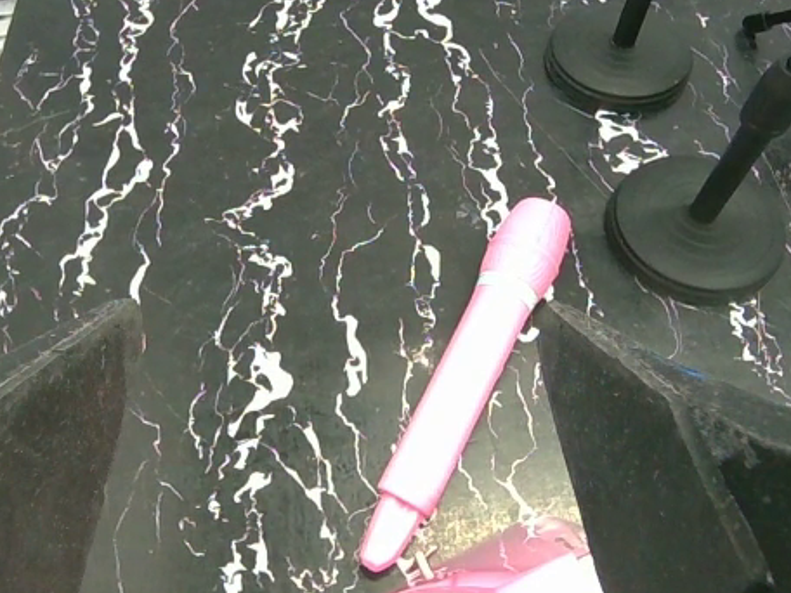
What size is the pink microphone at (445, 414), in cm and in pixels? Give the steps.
Actual size ~ 23.2 cm
Edge pixels: (369, 567), (551, 203)
Apparent size = sqrt((551 - 369)**2 + (567 - 203)**2) = 407 px
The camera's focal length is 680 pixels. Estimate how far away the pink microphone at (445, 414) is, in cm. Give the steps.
Depth = focal length * actual size / apparent size = 680 * 23.2 / 407 = 38.8 cm
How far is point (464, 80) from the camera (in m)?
0.54
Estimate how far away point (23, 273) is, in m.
0.47
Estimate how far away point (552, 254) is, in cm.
40.8
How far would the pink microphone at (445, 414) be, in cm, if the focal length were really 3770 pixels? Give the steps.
Depth = focal length * actual size / apparent size = 3770 * 23.2 / 407 = 214.9 cm
